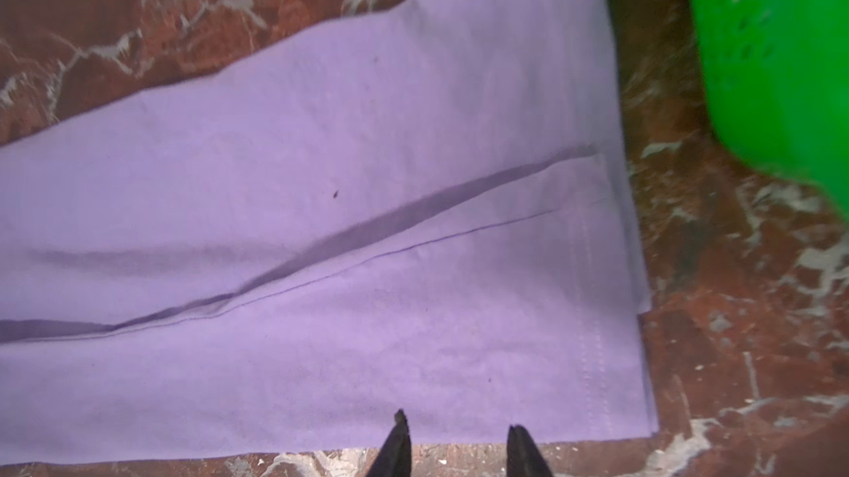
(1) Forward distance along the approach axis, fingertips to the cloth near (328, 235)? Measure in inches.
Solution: 3.7 in.
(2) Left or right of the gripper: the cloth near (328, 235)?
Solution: Left.
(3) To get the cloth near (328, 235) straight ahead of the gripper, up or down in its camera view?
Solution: Up.
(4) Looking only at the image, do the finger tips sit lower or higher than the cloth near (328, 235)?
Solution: Lower.
